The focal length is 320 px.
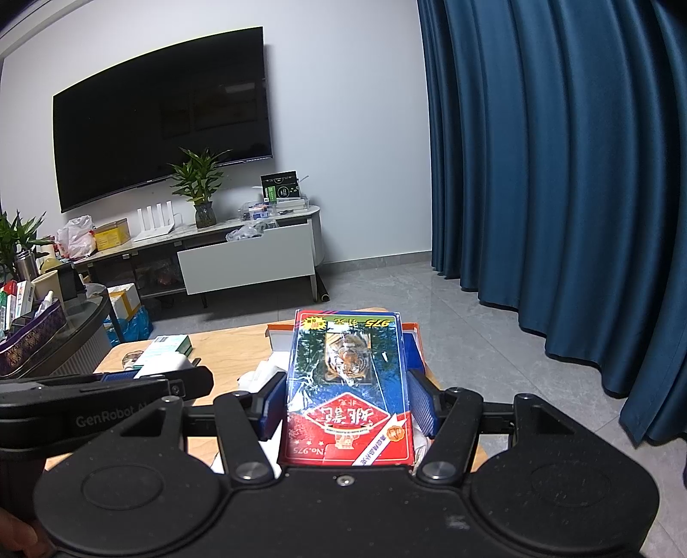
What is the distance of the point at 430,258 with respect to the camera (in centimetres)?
201.9

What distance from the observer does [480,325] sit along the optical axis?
4.168ft

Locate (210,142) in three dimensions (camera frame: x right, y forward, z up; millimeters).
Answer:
(-724, 1455, 853)

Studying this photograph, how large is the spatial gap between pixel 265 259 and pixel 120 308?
2.348 feet

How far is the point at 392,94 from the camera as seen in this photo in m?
1.54

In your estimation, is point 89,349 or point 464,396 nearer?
point 464,396

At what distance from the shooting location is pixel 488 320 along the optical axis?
1.30 meters

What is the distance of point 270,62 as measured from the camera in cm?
138.1

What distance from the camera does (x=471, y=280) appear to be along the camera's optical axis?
1554mm

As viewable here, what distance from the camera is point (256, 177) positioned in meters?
1.65

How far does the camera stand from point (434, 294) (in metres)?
1.58

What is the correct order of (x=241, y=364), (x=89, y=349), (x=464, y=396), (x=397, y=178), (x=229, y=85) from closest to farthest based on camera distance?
(x=464, y=396)
(x=241, y=364)
(x=89, y=349)
(x=229, y=85)
(x=397, y=178)

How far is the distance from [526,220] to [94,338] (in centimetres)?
153.2

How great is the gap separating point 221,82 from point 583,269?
1.85 metres

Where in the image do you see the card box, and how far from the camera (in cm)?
(347, 386), 13.9 cm

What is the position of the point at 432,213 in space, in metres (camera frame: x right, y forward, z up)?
(0.496, 1.757, 0.508)

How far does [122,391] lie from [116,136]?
198.1 centimetres

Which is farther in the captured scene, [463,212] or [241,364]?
[463,212]
